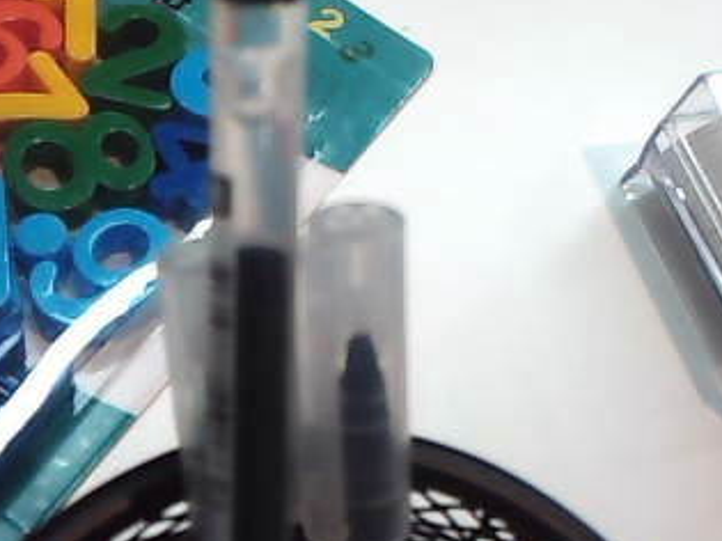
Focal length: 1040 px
How far away from the viewer does pixel [308, 72] sit? Give it in millimetres. No need to be exact.

About 270 mm.

How far away from the viewer does pixel [24, 466] sit? Give it in millimetres. No need to be exact.

About 203 mm.

How far away from the viewer does pixel [468, 122] sit? Give it in millimetres. No need to be exact.

About 277 mm.

How far away from the viewer does pixel [454, 21] sit? Give it in millimetres. No need to be exact.

About 295 mm.

How far away from the viewer does pixel [189, 138] sit? Give it in millimetres. No need to be exact.

About 237 mm.

How far away from the viewer does pixel [287, 223] sit? Give it in millimetres. No need to be exact.

About 90 mm.

Pixel [342, 434] — depth? Give it in millimetres. No need to be exact.

Somewhere near 105 mm.

